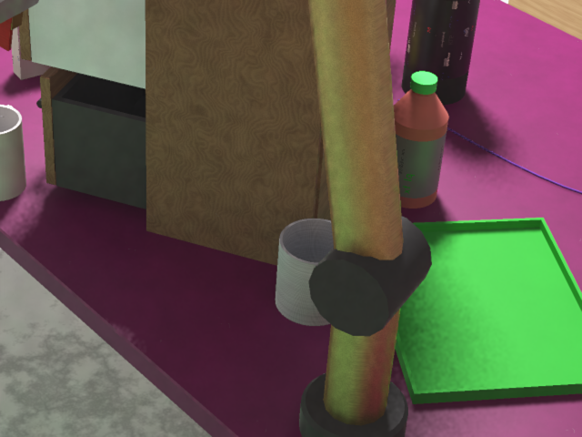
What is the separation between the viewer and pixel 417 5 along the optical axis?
169.3 cm

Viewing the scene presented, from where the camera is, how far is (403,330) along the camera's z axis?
137.2 centimetres

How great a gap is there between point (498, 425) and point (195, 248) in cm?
40.4

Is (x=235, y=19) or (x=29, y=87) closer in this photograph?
(x=235, y=19)

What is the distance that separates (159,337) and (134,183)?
8.65 inches

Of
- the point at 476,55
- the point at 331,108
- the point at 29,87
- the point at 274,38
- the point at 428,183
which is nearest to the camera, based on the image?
the point at 331,108

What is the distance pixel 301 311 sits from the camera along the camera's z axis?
1.365 metres

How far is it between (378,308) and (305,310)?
0.890 ft

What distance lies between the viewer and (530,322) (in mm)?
1395

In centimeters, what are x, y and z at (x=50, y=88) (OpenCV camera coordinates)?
(-26.8, -14.4, 144.9)

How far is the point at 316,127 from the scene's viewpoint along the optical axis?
52.47 inches

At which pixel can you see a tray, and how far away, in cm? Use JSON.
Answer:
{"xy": [492, 315], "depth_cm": 140.1}

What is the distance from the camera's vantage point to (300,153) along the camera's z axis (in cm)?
135.8

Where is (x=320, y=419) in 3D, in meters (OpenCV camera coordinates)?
(0.028, 0.187, 1.215)

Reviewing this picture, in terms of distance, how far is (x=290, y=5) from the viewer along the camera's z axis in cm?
126.5

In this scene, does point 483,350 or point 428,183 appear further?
point 428,183

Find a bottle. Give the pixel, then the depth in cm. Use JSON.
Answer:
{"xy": [419, 141], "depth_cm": 150.1}

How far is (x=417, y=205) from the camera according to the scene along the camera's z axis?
5.105 feet

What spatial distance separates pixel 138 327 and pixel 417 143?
15.49 inches
